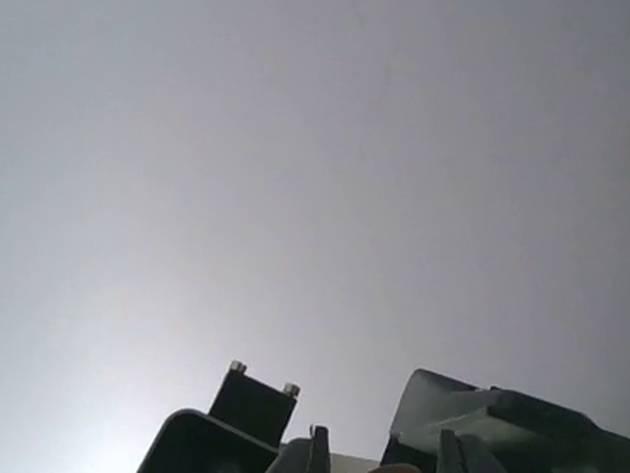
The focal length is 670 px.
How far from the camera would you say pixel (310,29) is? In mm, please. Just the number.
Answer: 623
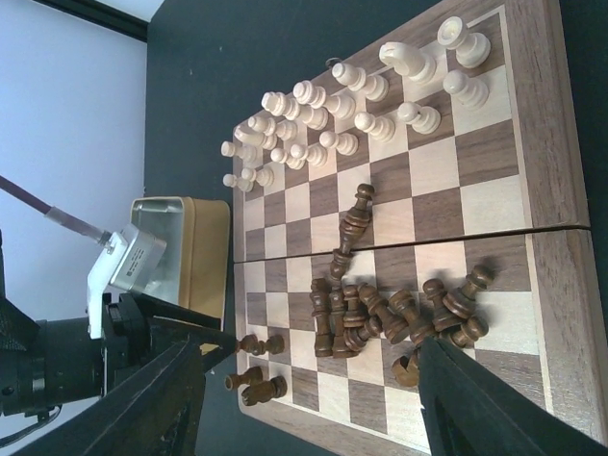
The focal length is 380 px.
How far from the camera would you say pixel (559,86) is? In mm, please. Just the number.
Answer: 178
